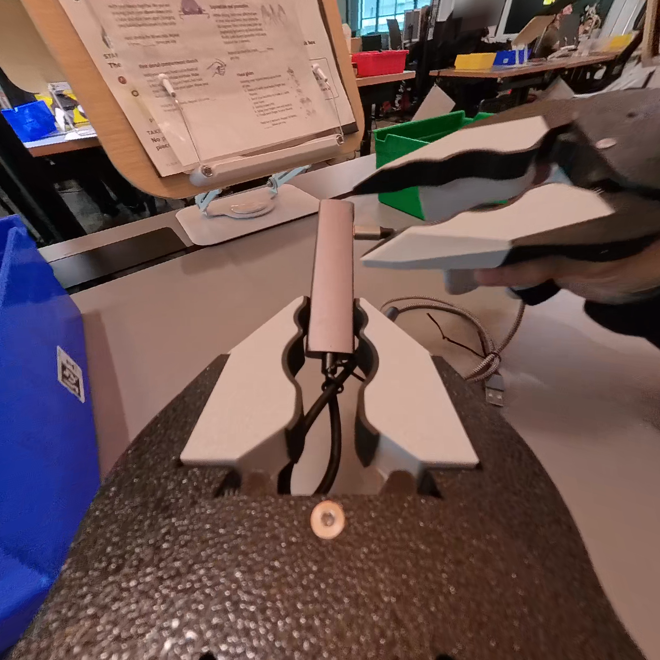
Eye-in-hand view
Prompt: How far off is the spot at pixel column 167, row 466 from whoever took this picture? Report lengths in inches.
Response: 2.4 in

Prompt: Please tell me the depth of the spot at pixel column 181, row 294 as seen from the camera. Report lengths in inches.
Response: 12.8 in

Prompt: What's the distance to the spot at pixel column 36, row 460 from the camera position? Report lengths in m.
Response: 0.131 m

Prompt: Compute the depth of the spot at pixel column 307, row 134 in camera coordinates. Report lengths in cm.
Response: 36.2 cm

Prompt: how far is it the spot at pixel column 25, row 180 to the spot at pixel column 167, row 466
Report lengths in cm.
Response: 77.1 cm

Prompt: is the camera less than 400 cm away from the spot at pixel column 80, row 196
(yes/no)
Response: Yes

